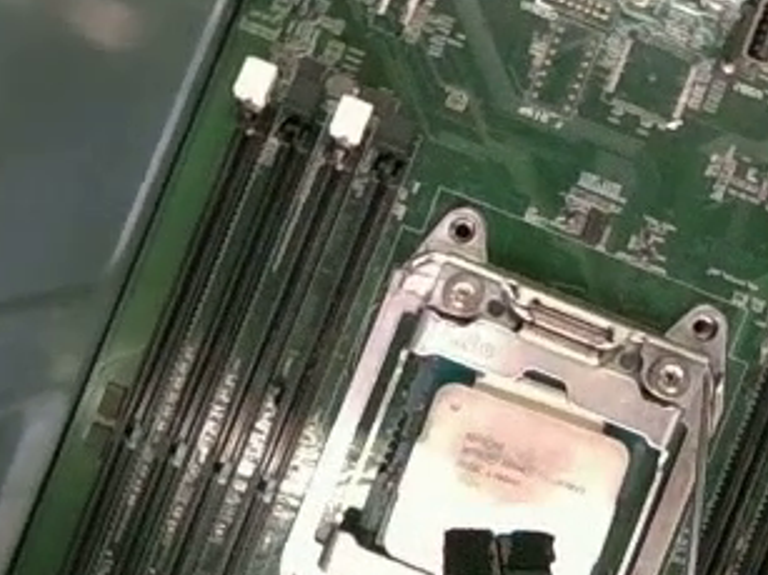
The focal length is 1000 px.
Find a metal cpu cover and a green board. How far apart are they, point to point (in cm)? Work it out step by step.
Metal cpu cover: at (514, 446), depth ≈ 20.4 cm
Green board: at (649, 171), depth ≈ 21.4 cm
Gap across the image ≈ 6.4 cm
Depth gap = 21.4 - 20.4 = 1.0 cm
Total distance = √(gap across the image² + depth gap²) = √(6.4² + 1.0²) = 6.5 cm
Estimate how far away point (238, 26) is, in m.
0.21
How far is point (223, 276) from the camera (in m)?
0.21
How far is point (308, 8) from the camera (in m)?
0.21
